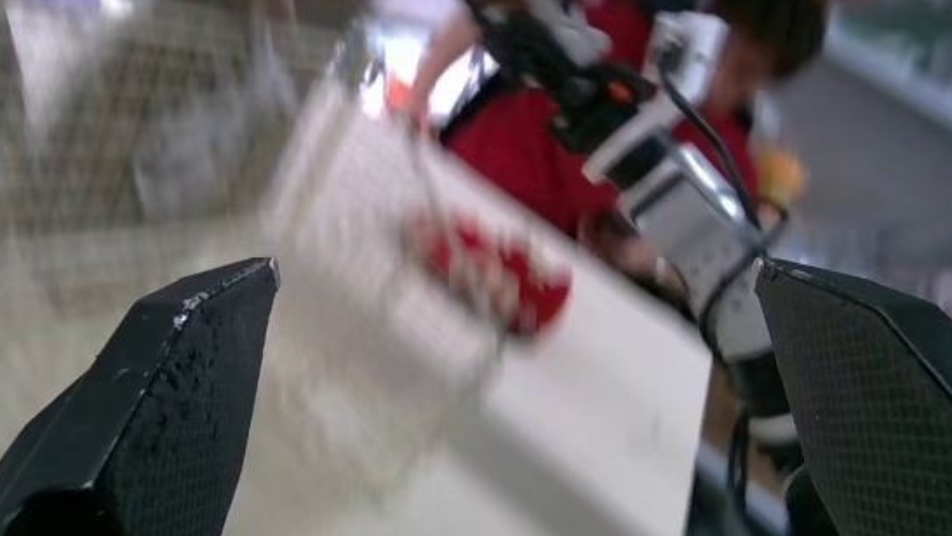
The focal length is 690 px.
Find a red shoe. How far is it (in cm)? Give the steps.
Pixel: (496, 277)
Edges: (461, 299), (501, 239)
Span in pixels = √((501 - 461)² + (299 - 239)²) = 72 px
Real span ≈ 5.6 cm
Distance = focal length × real span / span in pixels = 690 × 5.6 / 72 = 53.7 cm
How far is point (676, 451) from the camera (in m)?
0.524
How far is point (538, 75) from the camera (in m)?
0.402
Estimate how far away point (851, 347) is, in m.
0.077
